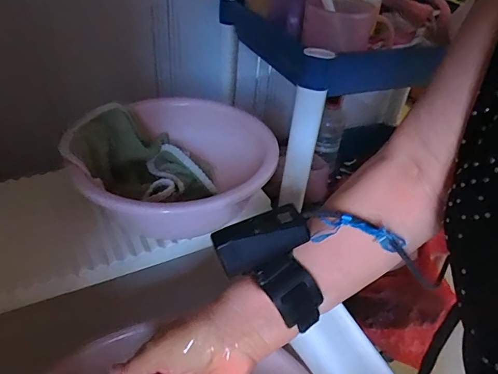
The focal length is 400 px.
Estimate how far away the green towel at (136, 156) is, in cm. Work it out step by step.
Edge pixels: (85, 115), (203, 198)
True size ≈ 16.4 cm
Size in pixels = √((203 - 85)² + (198 - 115)²) = 144 px
Distance from the camera = focal length · true size / size in pixels = 400 · 16.4 / 144 = 45.6 cm
